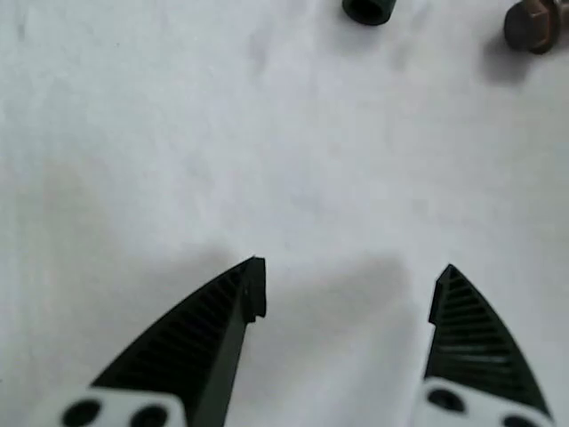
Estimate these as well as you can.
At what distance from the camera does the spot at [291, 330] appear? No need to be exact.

149 mm

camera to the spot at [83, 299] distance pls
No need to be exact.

157 mm

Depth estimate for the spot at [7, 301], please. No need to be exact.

160 mm

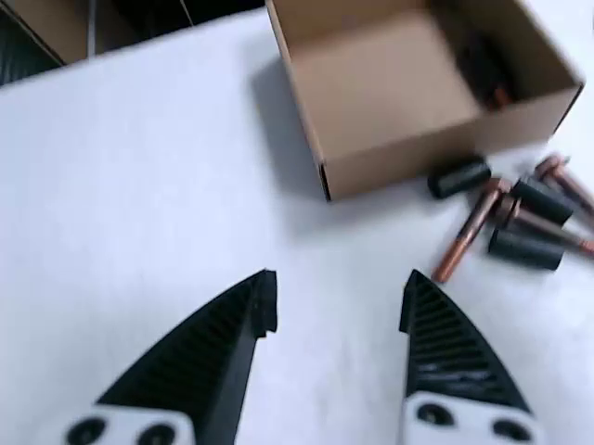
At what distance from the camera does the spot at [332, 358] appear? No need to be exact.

229 mm

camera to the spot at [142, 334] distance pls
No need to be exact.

253 mm

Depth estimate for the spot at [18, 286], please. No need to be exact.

283 mm

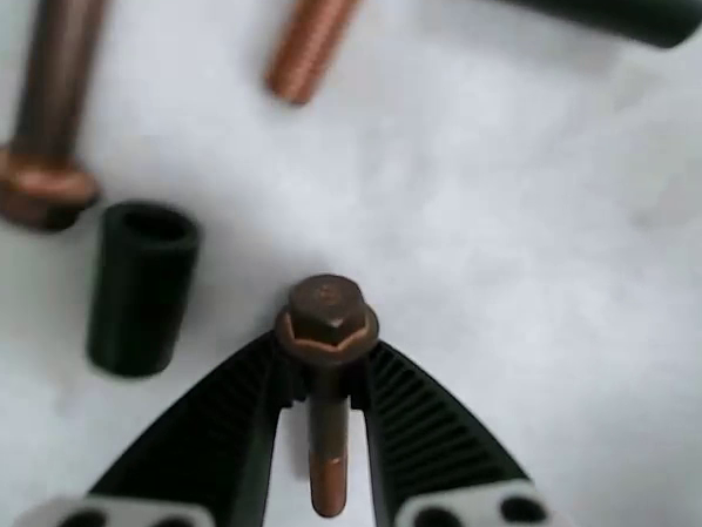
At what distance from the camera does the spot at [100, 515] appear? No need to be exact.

75 mm

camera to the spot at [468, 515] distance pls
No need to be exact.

77 mm

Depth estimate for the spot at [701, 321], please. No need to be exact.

132 mm

